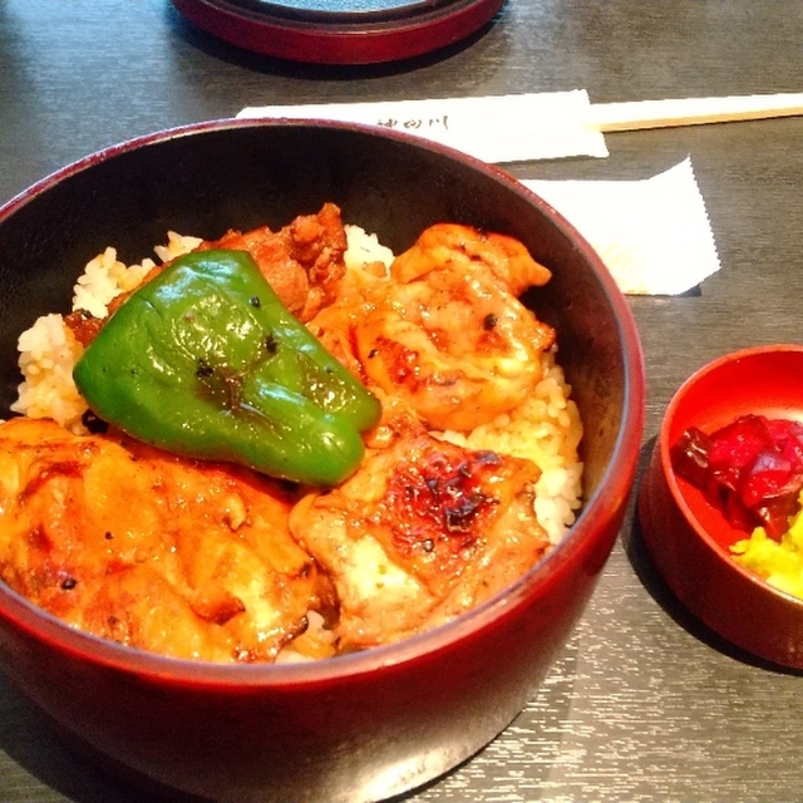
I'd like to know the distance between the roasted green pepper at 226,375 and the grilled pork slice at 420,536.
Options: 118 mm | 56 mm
56 mm
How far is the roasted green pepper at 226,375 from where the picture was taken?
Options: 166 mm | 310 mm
310 mm
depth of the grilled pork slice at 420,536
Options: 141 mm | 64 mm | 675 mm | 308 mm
308 mm
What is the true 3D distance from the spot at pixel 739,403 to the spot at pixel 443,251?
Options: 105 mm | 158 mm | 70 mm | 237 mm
105 mm
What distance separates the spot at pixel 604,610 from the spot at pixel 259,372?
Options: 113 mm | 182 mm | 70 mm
113 mm
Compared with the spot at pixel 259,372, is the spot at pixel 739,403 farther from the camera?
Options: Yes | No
Yes
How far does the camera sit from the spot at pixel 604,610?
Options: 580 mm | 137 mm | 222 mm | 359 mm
359 mm
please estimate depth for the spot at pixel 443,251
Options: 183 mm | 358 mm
358 mm
